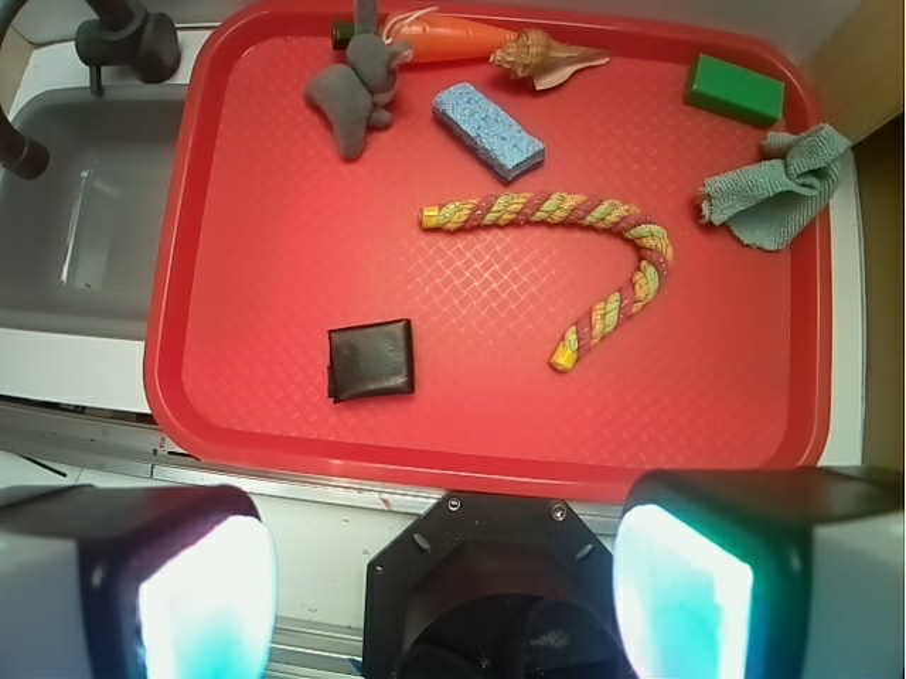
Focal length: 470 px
Would you mind estimating how wide the black box seen at (373, 361) is? [cm] A rough figure will do. Just the number. 5
the grey cloth seen at (773, 184) vs the carrot seen at (449, 38), which is further away carrot
Tell me how far into the scene the grey plush toy seen at (356, 92) sits, measured from the camera. [cm] A rough figure will do. Just the number. 27
